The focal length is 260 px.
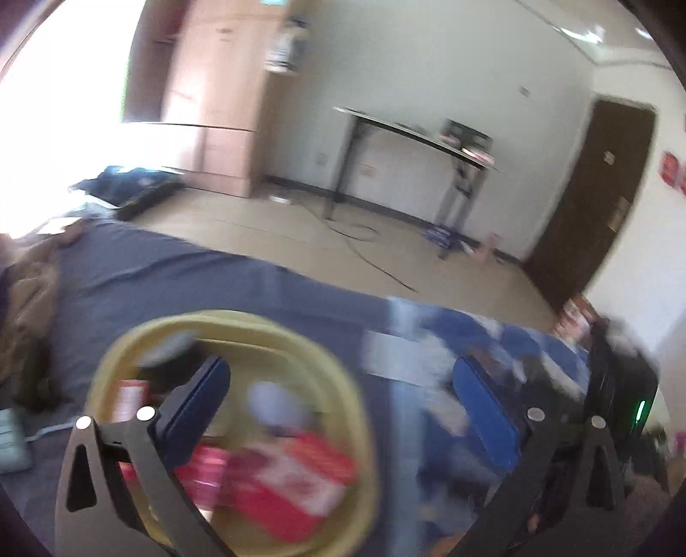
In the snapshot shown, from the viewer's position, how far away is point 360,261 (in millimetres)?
1297

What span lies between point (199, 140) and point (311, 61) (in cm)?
87.5

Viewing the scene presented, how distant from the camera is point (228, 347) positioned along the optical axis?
8.97 inches

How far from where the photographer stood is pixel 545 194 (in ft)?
5.02

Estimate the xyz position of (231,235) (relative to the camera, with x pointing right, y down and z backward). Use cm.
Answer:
(-51.5, -21.9, -117.8)

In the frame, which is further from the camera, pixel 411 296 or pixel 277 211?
pixel 277 211

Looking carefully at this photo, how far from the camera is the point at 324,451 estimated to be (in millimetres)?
164

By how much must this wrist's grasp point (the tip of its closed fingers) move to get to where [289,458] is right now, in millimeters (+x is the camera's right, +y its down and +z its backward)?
(-36, 92, -26)

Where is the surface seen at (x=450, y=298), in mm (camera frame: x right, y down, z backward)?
(572, 89, -1276)

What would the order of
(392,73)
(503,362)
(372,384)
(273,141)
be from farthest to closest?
(273,141)
(392,73)
(503,362)
(372,384)

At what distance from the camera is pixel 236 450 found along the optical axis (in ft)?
0.53

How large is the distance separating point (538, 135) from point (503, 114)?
33.8 cm

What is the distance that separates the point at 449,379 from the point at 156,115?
6.506 feet

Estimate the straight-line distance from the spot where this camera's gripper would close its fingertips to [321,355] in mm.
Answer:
125

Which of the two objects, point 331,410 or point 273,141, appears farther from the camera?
point 273,141

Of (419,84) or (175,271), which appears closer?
(175,271)

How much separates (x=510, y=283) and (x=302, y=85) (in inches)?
78.48

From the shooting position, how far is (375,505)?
0.501ft

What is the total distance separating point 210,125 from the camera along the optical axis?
3.974 ft

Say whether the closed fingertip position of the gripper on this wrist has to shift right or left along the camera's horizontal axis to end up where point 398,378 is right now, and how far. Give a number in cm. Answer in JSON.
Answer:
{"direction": "right", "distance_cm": 6.7}

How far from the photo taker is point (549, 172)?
4.643 feet

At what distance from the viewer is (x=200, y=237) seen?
1.10m

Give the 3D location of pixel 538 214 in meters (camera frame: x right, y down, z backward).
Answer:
(1.613, -0.544, -1.642)

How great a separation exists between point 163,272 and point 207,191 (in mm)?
1435

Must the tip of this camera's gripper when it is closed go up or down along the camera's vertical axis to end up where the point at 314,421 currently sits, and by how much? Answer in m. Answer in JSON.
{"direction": "down", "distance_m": 0.089}

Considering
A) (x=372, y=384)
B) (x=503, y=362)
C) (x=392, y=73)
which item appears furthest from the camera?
(x=392, y=73)

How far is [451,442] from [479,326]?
20.5 centimetres
